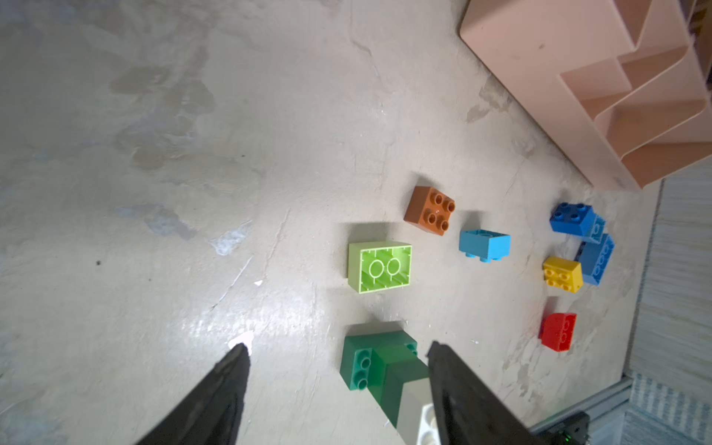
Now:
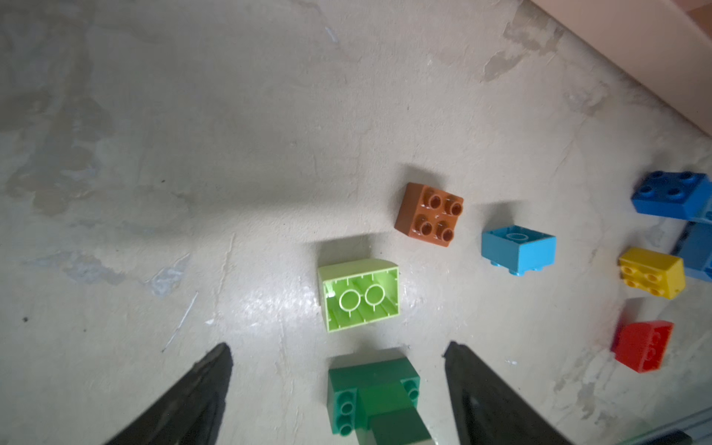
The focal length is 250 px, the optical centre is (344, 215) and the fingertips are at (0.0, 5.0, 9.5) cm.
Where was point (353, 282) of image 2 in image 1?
[380, 254]
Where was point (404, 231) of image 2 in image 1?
[413, 220]
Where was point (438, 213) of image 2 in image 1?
[439, 208]
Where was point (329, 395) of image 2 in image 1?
[346, 358]
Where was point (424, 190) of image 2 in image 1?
[430, 190]
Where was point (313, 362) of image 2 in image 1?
[334, 329]
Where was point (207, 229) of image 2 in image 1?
[270, 201]
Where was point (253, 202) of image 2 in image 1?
[307, 184]
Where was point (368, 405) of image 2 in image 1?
[383, 359]
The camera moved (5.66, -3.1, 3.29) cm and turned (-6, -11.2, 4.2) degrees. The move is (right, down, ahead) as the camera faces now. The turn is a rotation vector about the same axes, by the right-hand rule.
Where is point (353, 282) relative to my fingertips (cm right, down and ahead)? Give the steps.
In image 1: (380, 254)
Lens distortion: small
Without the rotation = (380, 254) rotated by (6, 11.2, -4.2) degrees = (433, 224)
Parallax in x = 433 - 353 = 80 px
Pixels from centre = 433 - 344 = 89 px
Depth = (focal length · move right - pixels from centre · move ahead) / parallax = (250 · 5.66 - 89 · 3.29) / 80 = (1415 - 292.81) / 80 = 1122.19 / 80 = 14.0 cm
Right of the camera ≈ 0.5 cm
Down from the camera ≈ 3.5 cm
From the fingertips = (right, down, depth) - fingertips = (0.5, 3.5, 14.0) - (0.0, 5.0, 9.5) = (0.5, -1.5, 4.5) cm
Is that point where the fingertips would close? no
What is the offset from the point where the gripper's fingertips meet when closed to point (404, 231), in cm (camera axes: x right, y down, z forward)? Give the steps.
In image 1: (413, 220)
Lens distortion: small
Without the rotation = (413, 220) rotated by (6, 11.2, -4.2) degrees = (469, 186)
Parallax in x = 469 - 404 = 65 px
Pixels from centre = 469 - 344 = 125 px
Depth = (focal length · move right - pixels from centre · move ahead) / parallax = (250 · 5.66 - 125 · 3.29) / 65 = (1415 - 411.25) / 65 = 1003.75 / 65 = 15.4 cm
Right of the camera = (x - centre x) · depth / focal length = (404 - 344) · 15.4 / 250 = 3.7 cm
Down from the camera = (y - centre y) · depth / focal length = (231 - 215) · 15.4 / 250 = 1.0 cm
From the fingertips = (right, down, depth) - fingertips = (3.7, 1.0, 15.4) - (0.0, 5.0, 9.5) = (3.7, -4.0, 5.9) cm
Is that point where the fingertips would close? no
